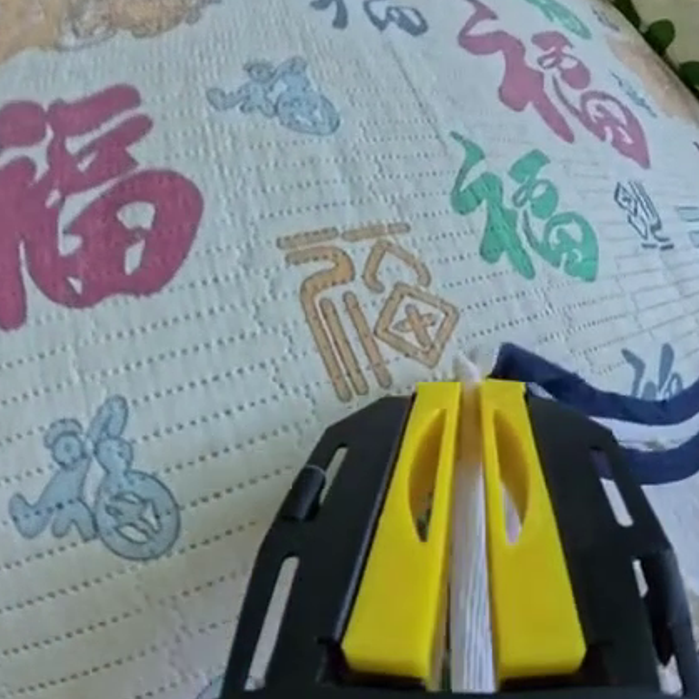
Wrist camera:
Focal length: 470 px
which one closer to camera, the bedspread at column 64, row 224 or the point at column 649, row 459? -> The bedspread at column 64, row 224.
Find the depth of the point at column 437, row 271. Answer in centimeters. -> 22.9 centimeters.
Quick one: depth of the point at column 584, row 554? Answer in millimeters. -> 66 millimeters.
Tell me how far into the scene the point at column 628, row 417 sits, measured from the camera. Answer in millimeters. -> 223 millimeters.
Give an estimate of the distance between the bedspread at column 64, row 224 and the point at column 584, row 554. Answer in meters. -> 0.223 meters.
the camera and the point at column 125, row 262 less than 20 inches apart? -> Yes.
